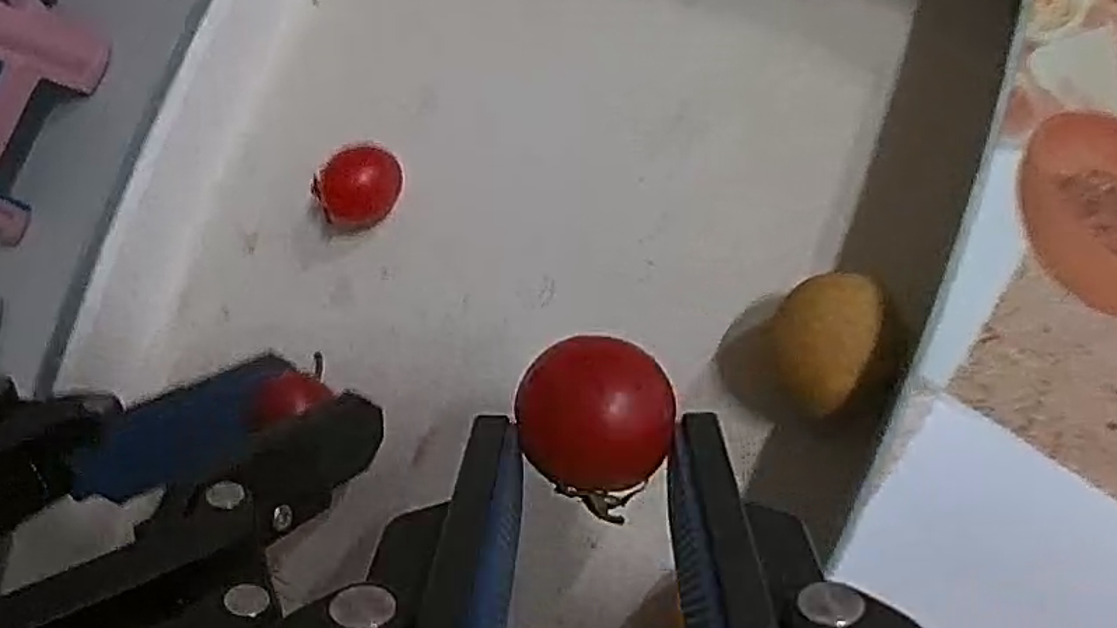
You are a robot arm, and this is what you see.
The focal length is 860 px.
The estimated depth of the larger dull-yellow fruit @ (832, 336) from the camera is 14.8cm.
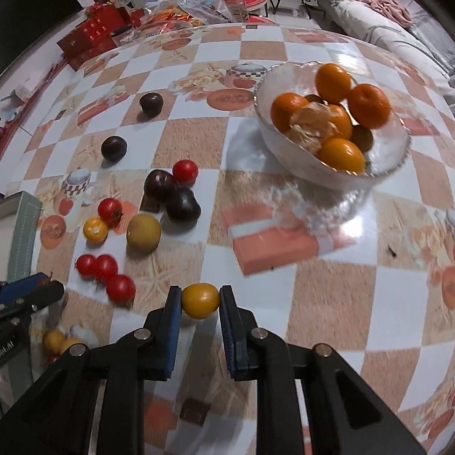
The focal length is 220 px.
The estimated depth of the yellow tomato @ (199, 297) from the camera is 10.7cm.
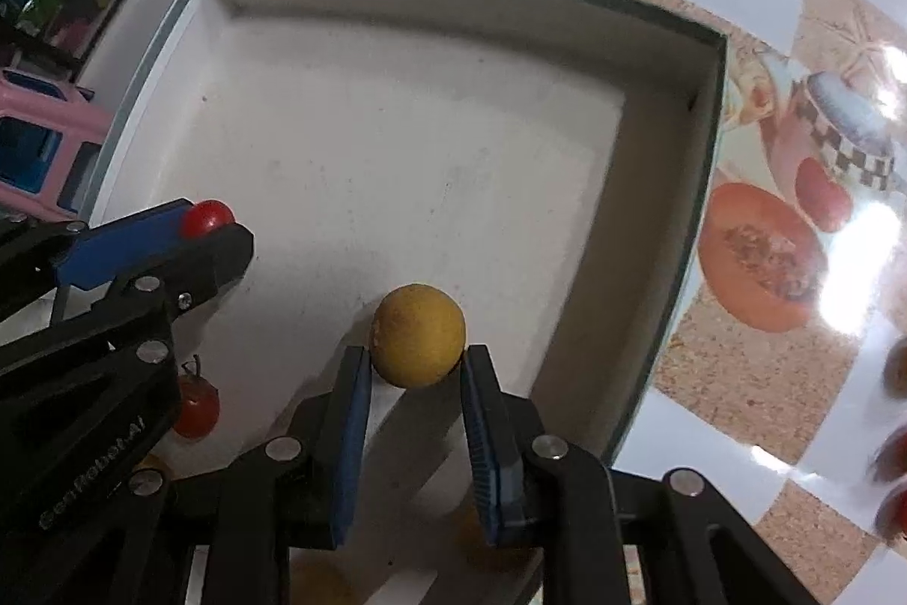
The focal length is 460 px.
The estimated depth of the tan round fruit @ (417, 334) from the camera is 11.0cm.
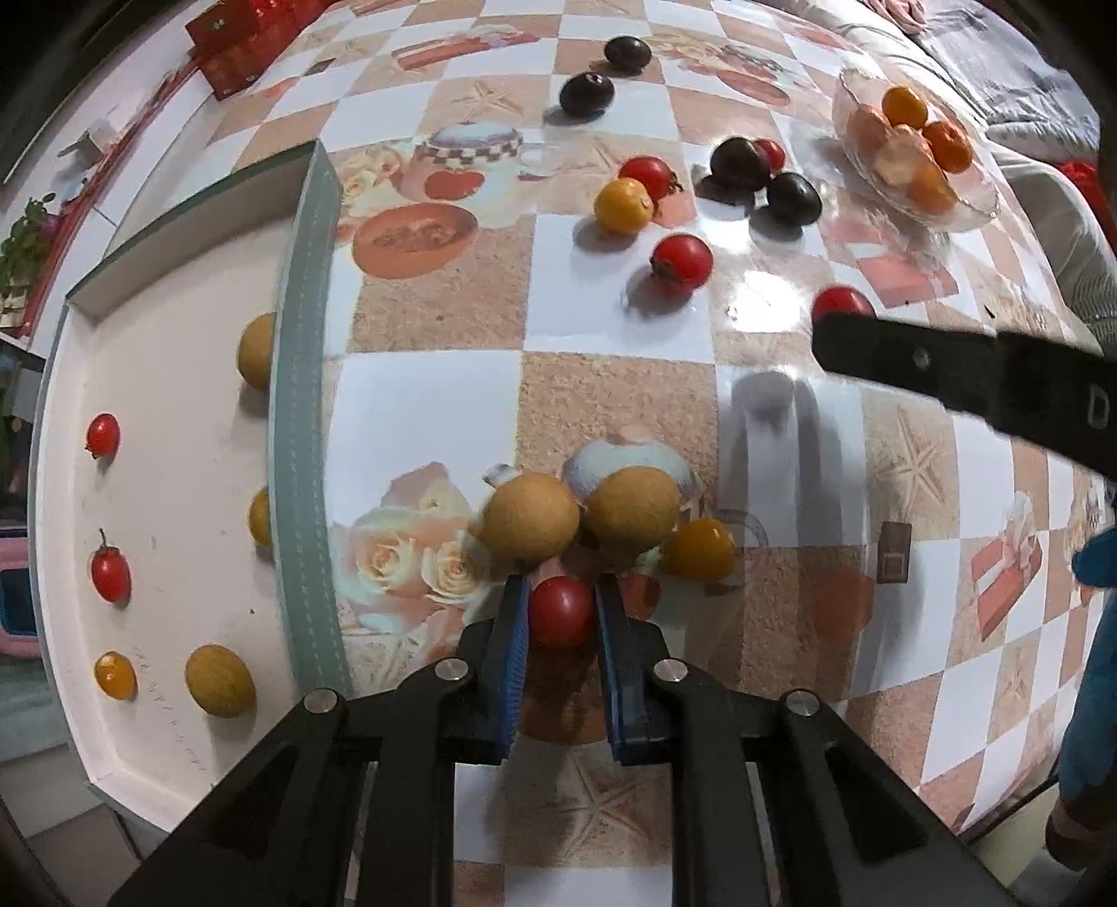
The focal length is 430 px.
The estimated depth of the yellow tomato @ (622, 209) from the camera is 13.0cm.
